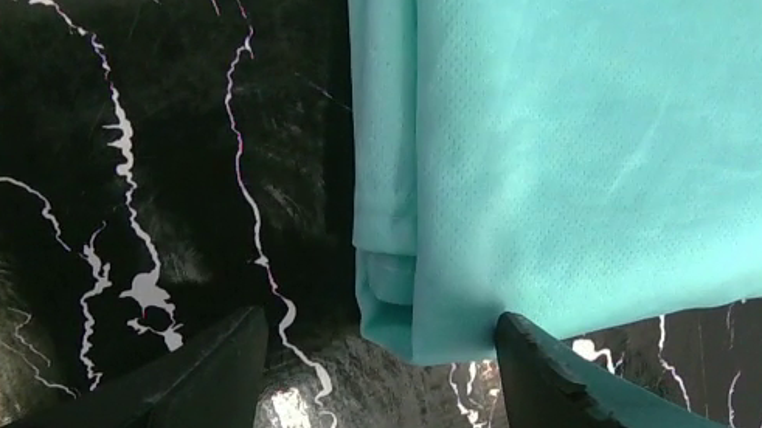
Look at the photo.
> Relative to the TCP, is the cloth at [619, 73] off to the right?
yes
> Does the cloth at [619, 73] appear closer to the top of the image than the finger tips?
yes
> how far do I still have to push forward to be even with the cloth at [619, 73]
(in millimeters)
55 mm
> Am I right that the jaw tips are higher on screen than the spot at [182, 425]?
yes
